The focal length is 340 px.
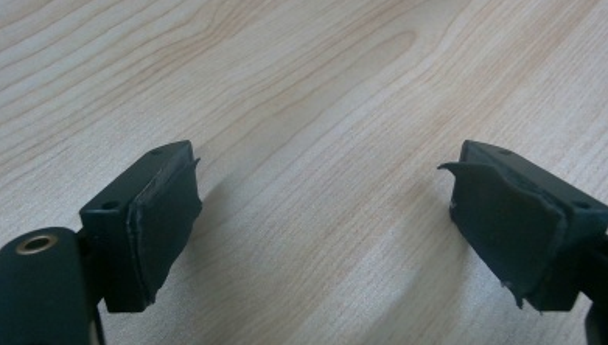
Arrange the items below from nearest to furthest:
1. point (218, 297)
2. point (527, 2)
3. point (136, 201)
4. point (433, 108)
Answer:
point (136, 201) → point (218, 297) → point (433, 108) → point (527, 2)

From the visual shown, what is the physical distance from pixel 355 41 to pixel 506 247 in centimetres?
9.4

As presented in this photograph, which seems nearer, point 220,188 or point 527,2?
point 220,188

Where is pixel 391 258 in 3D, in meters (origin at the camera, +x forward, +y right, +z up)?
(0.103, 0.026, -0.026)

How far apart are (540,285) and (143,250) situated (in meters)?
0.08

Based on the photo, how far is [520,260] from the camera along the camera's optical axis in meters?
0.07

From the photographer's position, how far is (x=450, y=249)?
10.4cm

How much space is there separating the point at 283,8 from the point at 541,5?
0.11 meters

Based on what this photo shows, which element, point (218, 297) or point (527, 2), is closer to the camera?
point (218, 297)

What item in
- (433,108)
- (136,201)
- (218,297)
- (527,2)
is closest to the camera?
(136,201)

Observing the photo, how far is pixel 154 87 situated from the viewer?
0.412ft

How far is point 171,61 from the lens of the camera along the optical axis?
130mm

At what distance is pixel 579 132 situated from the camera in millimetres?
118

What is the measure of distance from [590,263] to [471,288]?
0.04 m

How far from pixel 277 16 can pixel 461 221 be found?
0.347 feet

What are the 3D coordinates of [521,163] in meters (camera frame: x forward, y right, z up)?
(0.076, 0.049, 0.002)

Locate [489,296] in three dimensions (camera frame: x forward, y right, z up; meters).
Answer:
(0.099, 0.054, -0.036)

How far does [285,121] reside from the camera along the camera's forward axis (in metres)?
0.12

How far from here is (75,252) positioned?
0.197ft

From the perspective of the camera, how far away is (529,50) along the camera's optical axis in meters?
0.13

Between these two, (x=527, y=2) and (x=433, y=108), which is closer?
(x=433, y=108)

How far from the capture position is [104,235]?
6.3 cm

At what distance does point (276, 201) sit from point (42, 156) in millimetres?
83
